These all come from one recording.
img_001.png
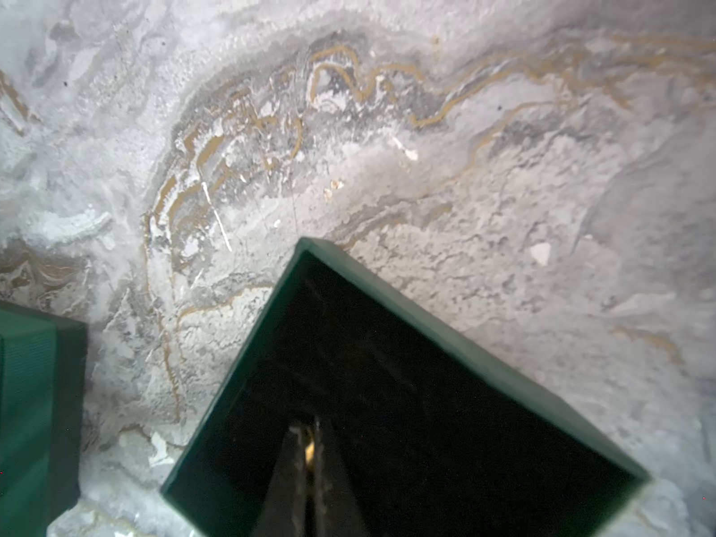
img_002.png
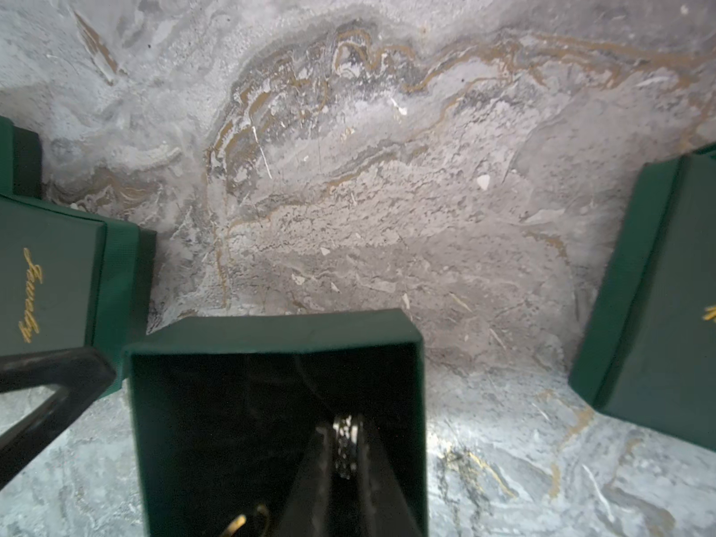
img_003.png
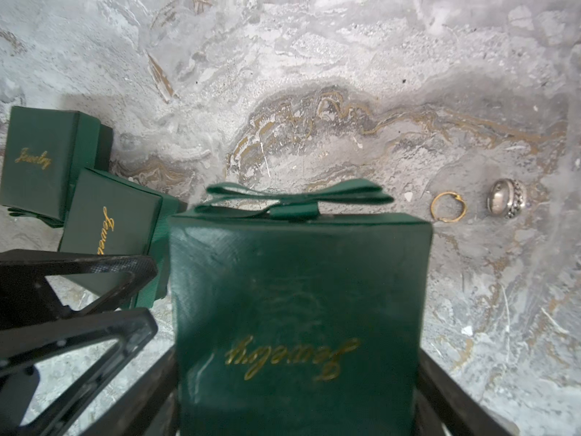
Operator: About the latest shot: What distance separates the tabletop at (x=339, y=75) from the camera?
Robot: Around 18 centimetres.
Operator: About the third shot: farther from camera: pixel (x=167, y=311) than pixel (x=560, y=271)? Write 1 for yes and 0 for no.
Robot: 1
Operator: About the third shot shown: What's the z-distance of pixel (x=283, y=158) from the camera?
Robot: Approximately 19 centimetres.
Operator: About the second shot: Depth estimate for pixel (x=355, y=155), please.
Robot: The camera is 15 centimetres from pixel (x=355, y=155).
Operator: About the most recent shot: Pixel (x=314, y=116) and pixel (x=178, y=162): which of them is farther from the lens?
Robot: Pixel (x=178, y=162), it's more distant.
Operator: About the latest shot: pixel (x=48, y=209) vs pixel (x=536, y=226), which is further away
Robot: Pixel (x=48, y=209) lies farther out.
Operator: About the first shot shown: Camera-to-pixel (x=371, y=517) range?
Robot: 9 centimetres.
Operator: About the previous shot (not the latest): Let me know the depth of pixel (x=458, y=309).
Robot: Somewhere near 14 centimetres.
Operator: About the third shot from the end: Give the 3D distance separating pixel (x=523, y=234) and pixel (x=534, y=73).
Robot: Roughly 4 centimetres.
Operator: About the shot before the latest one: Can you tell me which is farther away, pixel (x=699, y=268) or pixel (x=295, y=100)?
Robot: Pixel (x=295, y=100) is farther.
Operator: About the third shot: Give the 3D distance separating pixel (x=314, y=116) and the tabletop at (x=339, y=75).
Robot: Straight line: 3 centimetres.
